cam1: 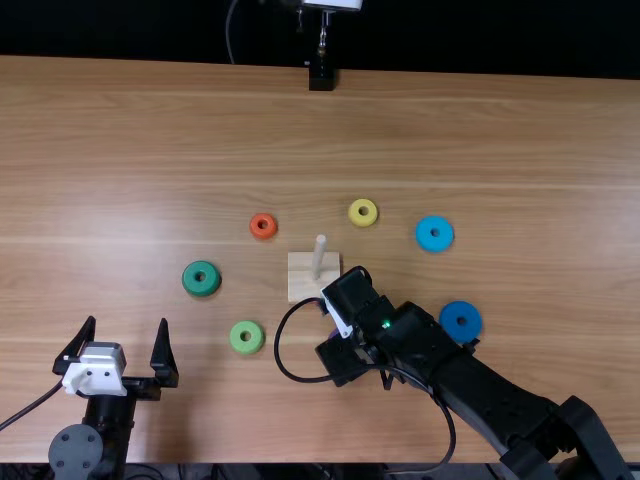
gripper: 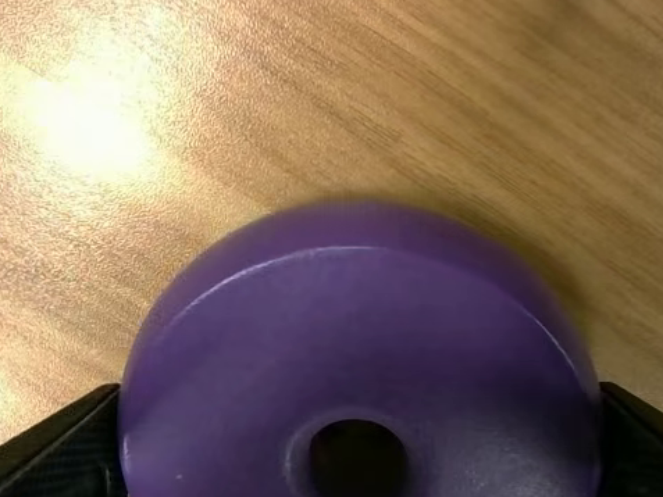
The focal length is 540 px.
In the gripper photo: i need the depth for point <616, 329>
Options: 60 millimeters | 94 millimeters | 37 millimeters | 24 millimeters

94 millimeters

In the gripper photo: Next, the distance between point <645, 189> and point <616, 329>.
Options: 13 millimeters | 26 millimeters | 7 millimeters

26 millimeters

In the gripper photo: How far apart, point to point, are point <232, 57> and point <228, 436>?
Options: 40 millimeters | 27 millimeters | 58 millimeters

58 millimeters

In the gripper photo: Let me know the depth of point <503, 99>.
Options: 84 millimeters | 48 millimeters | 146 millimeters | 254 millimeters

84 millimeters

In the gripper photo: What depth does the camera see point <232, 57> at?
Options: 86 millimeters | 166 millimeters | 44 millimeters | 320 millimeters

86 millimeters

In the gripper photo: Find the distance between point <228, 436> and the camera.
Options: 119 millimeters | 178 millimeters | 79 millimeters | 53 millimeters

79 millimeters

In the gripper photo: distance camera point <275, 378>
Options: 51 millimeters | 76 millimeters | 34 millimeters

76 millimeters

